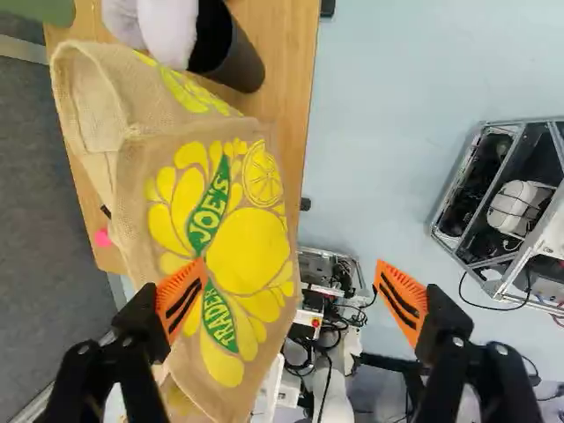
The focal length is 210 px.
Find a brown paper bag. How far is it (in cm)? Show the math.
Position in the image: (182, 169)
Opposite edges: (129, 50), (270, 365)
Size in the image = sqrt((270 - 129)**2 + (365 - 50)**2) = 345 px
Physical size ~ 43.0 cm
Depth = focal length * physical size / size in the image = 210 * 43.0 / 345 = 26.2 cm
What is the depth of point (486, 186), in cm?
88.2
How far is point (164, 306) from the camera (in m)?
0.12
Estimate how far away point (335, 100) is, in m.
0.99
